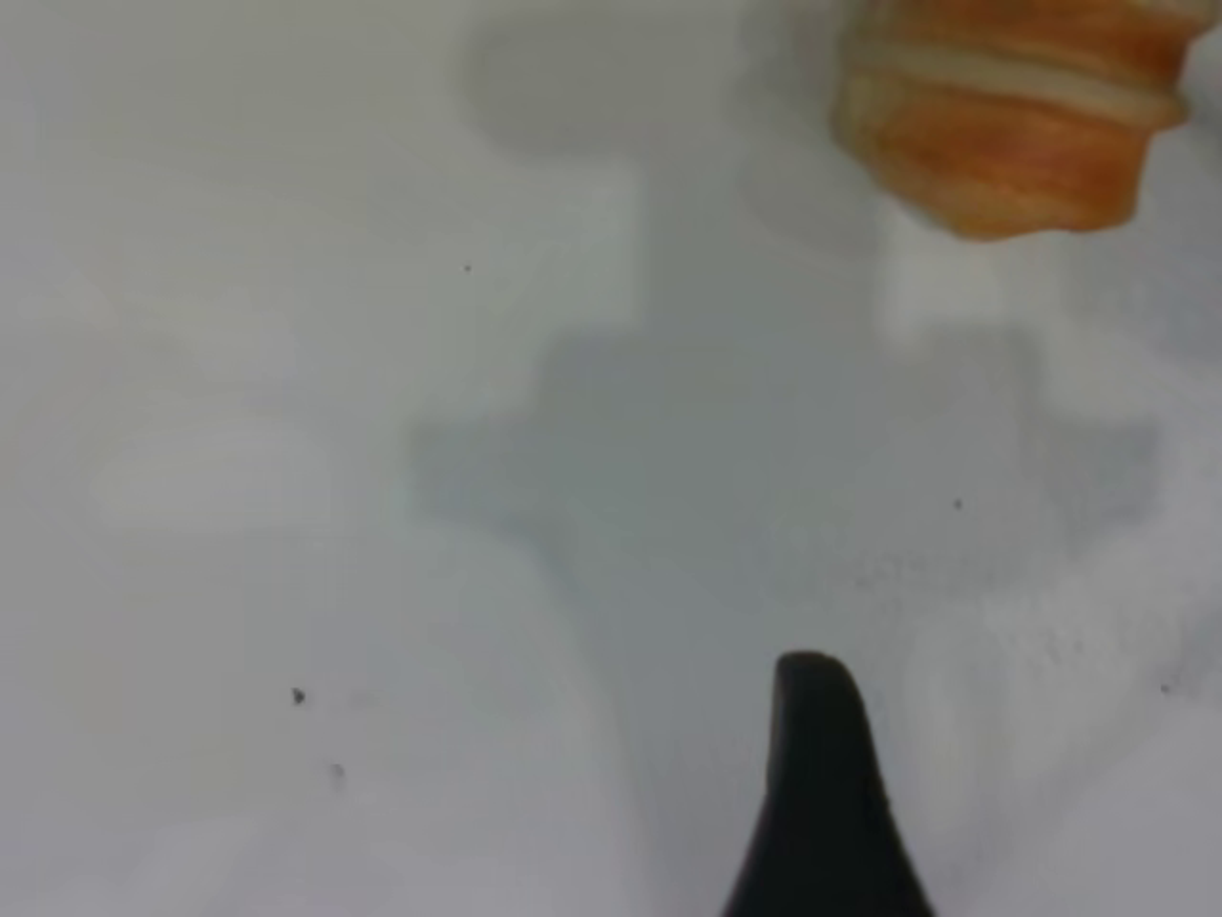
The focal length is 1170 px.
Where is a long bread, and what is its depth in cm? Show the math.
Location: (1003, 125)
Opposite edges: (831, 120), (1182, 120)
Span in the image = 1182 - 831 = 351 px
True span ≈ 5.9 cm
Depth = focal length * true span / span in the image = 1170 * 5.9 / 351 = 19.7 cm
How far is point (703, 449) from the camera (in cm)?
25.3
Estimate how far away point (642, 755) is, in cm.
27.4
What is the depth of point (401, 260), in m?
0.25
